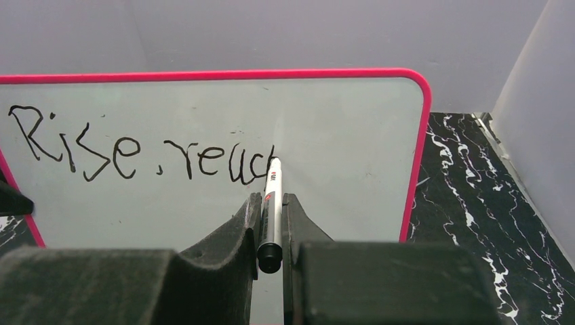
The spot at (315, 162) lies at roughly 233 mm from the camera.
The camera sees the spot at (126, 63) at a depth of 669 mm.
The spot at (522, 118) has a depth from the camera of 569 mm.
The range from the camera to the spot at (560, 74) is 484 mm.
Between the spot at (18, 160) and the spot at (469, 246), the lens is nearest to the spot at (18, 160).
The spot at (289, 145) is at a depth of 229 mm.
